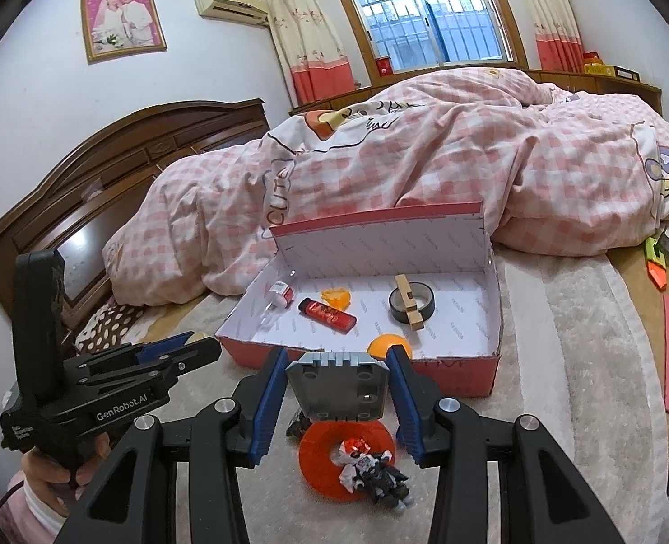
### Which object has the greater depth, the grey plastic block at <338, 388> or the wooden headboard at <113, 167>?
The wooden headboard.

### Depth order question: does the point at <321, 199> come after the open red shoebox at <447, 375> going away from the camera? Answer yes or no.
Yes.

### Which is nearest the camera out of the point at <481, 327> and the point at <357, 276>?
The point at <481, 327>.

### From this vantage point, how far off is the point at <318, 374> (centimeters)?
10 cm.

